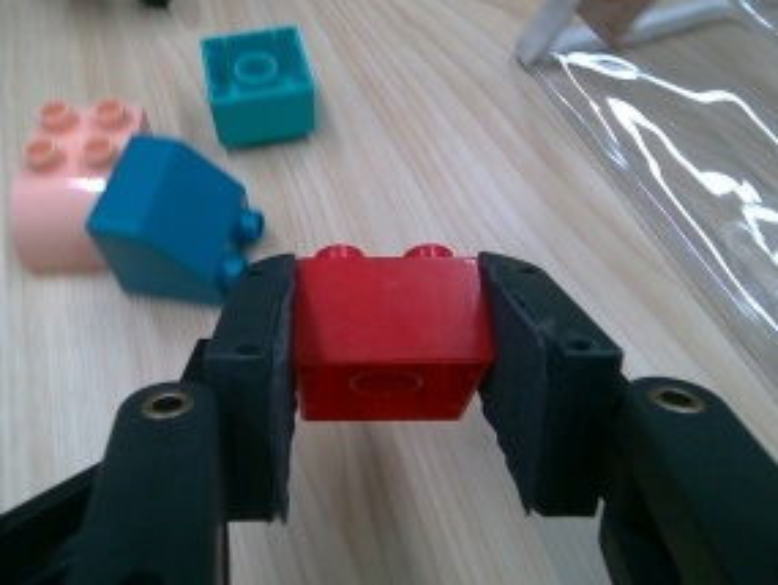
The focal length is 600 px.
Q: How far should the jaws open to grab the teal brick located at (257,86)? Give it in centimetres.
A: around 3.2 centimetres
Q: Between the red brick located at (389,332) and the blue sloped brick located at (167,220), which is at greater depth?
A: the blue sloped brick
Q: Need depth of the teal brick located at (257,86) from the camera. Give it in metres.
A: around 0.182 metres
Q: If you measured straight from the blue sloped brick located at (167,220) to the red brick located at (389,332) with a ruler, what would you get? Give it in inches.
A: around 3.0 inches
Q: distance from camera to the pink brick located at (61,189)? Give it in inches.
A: around 6.3 inches
